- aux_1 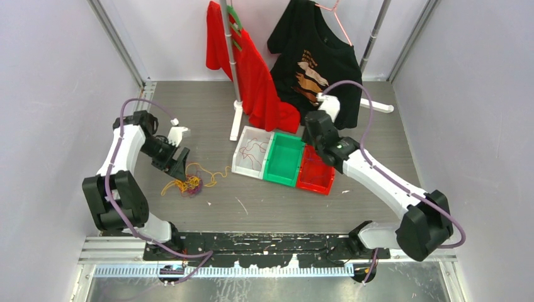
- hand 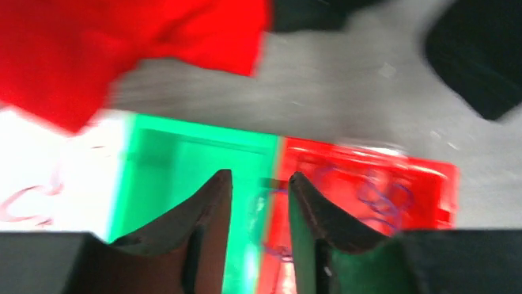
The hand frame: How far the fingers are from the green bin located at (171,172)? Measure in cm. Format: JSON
{"result_cm": 19.7}
